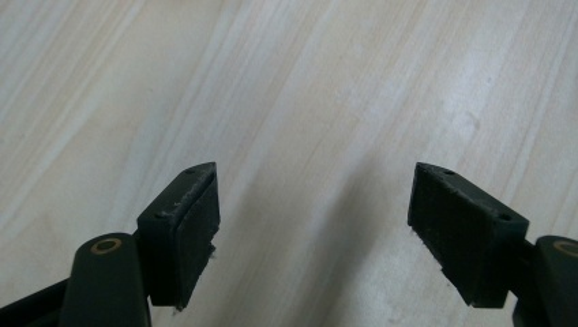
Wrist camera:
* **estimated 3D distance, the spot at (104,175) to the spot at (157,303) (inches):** 3
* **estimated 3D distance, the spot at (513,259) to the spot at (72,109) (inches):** 6
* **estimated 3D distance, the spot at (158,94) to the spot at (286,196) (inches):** 3
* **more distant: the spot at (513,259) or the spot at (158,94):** spot at (158,94)
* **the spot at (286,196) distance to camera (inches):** 5
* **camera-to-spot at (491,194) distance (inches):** 5
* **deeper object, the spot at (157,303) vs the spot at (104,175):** spot at (104,175)
